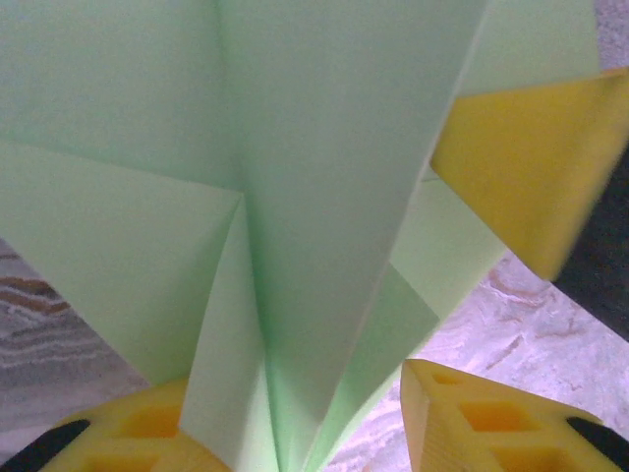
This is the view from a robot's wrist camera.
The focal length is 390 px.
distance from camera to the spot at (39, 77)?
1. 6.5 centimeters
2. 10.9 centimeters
1
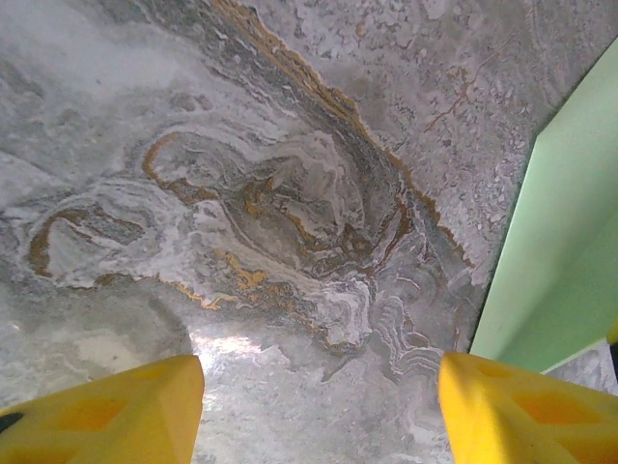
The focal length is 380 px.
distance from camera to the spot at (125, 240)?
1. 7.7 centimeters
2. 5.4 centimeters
1
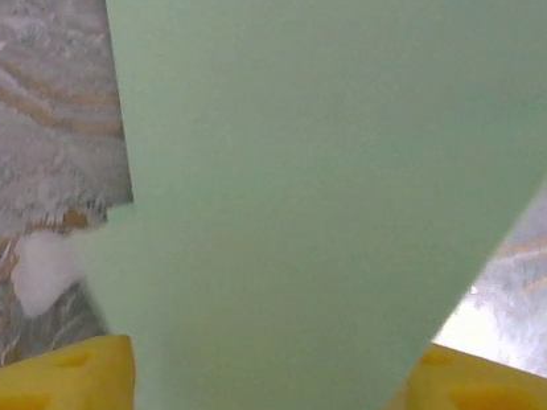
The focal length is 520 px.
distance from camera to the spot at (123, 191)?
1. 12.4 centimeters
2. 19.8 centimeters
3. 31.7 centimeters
1
